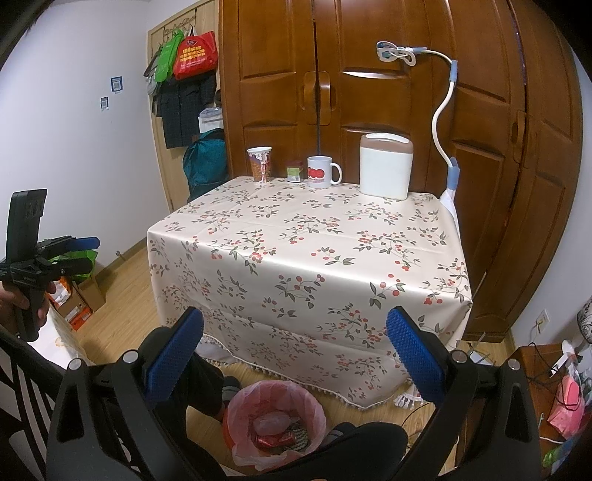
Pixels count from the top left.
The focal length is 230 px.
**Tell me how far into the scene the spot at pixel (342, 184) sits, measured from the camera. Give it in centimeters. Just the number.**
74.6

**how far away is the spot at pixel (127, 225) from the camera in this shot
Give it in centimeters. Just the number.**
172.0

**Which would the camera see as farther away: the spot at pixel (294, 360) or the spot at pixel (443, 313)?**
spot at pixel (294, 360)

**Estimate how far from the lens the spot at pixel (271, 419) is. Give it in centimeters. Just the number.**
42.5

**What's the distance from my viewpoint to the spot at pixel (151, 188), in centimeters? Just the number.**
188.6

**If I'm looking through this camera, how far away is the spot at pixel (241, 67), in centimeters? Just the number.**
66.8

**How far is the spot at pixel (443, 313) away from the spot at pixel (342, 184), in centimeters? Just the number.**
54.8

